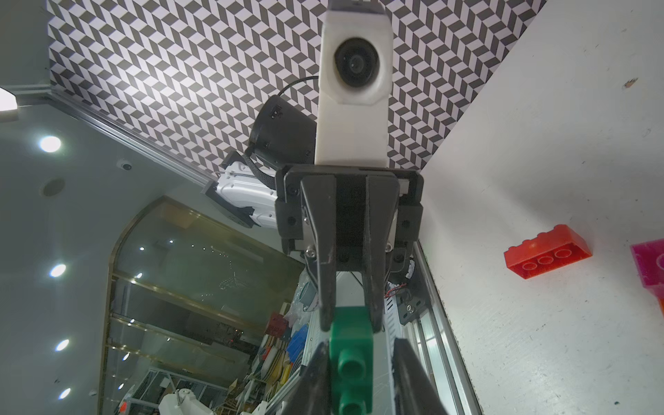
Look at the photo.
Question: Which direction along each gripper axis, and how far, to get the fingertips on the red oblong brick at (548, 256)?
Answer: right 18.7 cm; down 4.3 cm; forward 12.4 cm

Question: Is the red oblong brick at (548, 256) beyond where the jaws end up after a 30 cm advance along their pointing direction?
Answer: no

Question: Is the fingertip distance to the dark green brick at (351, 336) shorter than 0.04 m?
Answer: yes

